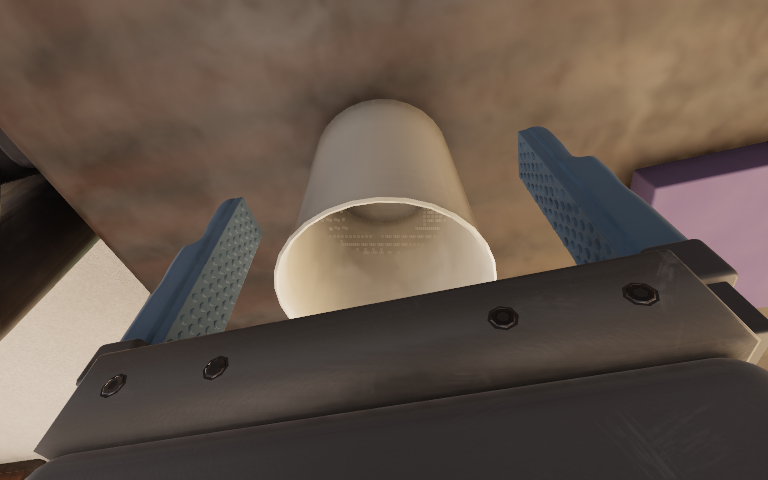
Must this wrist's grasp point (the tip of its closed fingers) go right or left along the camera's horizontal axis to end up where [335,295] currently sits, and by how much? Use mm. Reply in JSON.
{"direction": "left", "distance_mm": 27}

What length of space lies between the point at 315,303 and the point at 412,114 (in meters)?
0.131

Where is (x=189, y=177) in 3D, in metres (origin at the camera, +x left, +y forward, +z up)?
(0.148, 0.281, 0.048)

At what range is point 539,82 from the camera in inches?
9.54

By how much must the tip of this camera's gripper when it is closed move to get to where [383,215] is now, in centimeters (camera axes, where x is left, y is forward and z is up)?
(-0.1, 15.0, -0.2)

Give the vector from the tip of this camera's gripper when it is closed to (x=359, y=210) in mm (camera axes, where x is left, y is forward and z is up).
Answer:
(18, 147, 2)

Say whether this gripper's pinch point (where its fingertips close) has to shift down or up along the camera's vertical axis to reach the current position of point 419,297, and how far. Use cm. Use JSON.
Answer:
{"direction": "down", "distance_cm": 3.2}

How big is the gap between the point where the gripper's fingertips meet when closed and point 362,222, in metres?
0.148

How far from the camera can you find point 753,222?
0.278 m

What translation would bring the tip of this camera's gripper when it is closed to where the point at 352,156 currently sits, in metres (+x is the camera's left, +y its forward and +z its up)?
(0.014, 0.032, 0.019)

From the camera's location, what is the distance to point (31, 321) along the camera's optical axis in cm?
150.2

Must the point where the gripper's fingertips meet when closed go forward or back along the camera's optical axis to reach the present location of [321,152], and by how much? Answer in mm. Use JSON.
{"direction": "forward", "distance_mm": 67}

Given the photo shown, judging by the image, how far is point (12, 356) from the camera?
164.2cm

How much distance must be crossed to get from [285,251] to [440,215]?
0.454 ft

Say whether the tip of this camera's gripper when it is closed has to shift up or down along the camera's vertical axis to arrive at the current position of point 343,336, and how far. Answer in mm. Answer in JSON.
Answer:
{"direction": "down", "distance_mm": 39}

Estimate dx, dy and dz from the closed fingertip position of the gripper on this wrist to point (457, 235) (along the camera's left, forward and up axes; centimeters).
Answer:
(-4.8, 7.9, -1.9)

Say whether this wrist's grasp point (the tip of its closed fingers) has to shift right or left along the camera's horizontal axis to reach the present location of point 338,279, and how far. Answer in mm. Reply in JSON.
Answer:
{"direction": "left", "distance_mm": 27}

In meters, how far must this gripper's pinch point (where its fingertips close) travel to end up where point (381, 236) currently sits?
0.138

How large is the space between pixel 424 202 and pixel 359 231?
14.6 centimetres

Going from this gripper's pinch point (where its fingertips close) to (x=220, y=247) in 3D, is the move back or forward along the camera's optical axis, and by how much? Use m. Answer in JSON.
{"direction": "back", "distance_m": 0.022}
